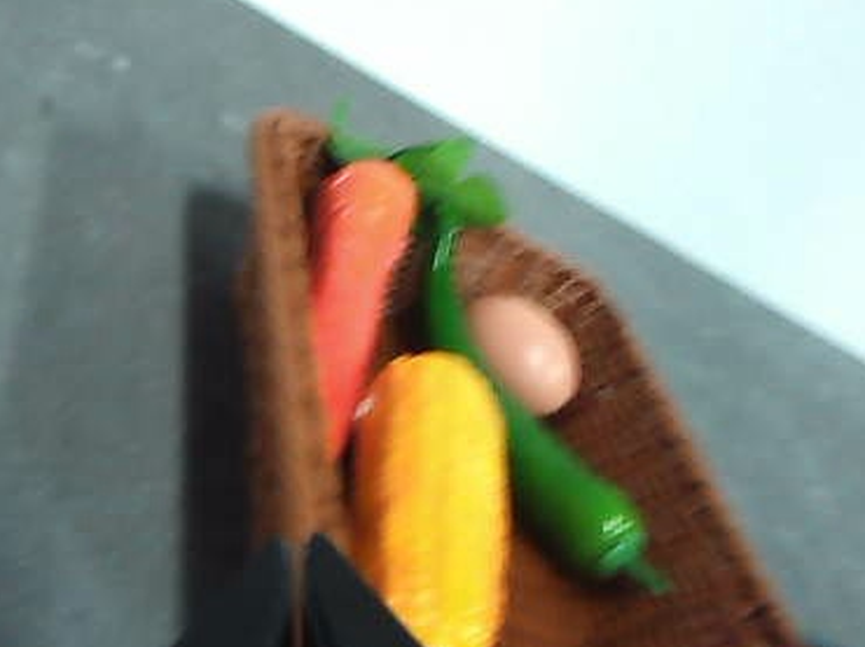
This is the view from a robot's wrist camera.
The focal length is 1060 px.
Is a leftward move in the image the correct choice for getting from the red-orange carrot to the egg at column 527, row 351? Return JSON. -> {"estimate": "no"}
Dragging the mouse pointer from the green pepper at column 562, row 484 to the corn in this image, which way would it move, right or left? Return JSON. -> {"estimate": "left"}
If a scanner bar swept this photo starting at its right side, which would it pass over later, the corn or the green pepper at column 562, row 484? Return JSON. -> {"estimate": "the corn"}
After trading the spots of the red-orange carrot and the egg at column 527, row 351, which way would the egg at column 527, row 351 have moved in the picture, left or right? Return JSON. -> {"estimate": "left"}
